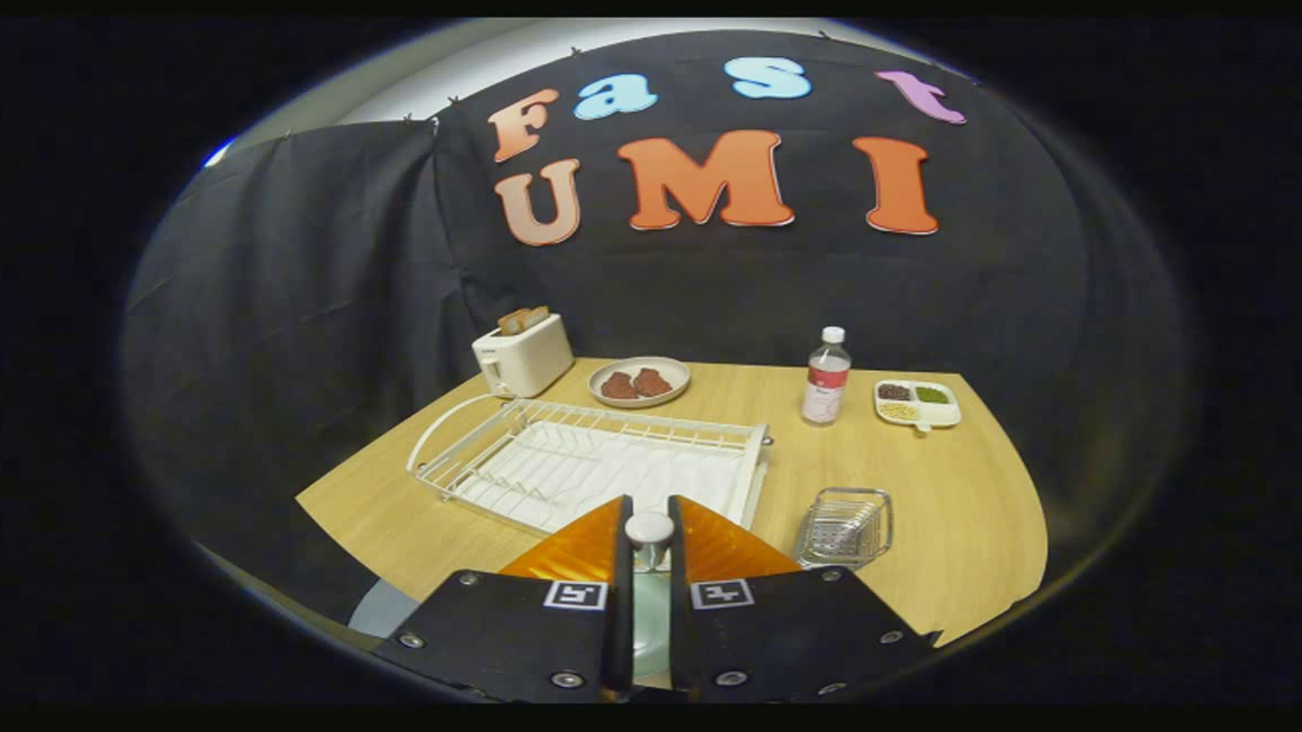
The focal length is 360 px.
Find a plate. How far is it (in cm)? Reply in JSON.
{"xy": [671, 370], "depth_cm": 76.2}
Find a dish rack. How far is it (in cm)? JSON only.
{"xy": [552, 457], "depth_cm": 54.7}
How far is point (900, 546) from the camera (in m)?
0.294
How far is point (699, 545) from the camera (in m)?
0.104
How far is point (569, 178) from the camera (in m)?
0.693
